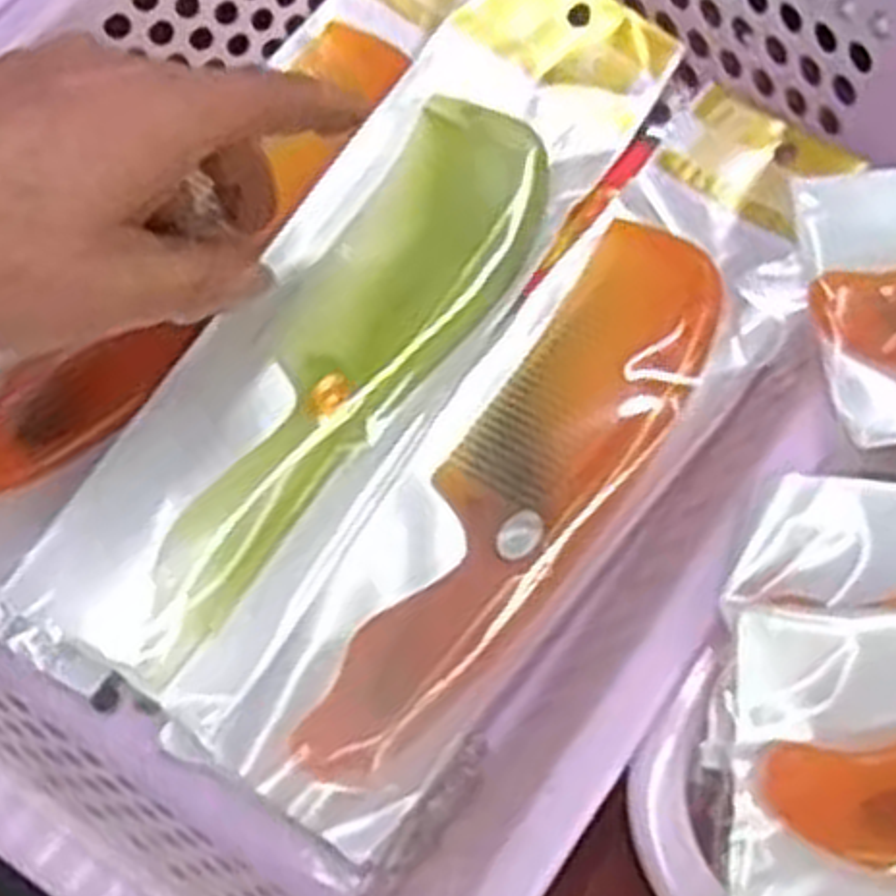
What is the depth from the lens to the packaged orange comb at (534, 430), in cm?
44.1
